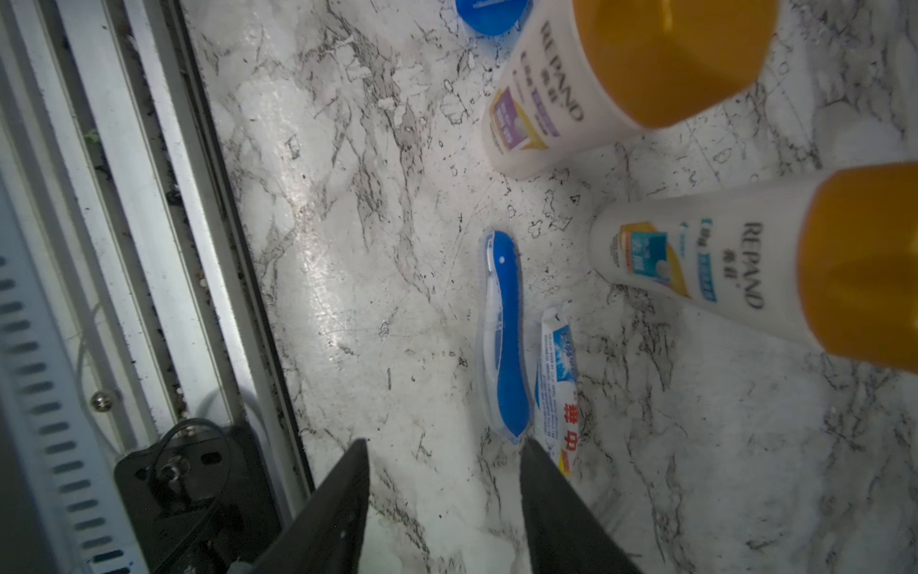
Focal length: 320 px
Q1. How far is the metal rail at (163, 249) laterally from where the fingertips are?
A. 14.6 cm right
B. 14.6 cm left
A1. B

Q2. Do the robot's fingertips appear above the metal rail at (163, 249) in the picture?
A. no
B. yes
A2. A

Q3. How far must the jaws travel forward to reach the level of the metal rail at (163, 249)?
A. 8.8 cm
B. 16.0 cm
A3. A

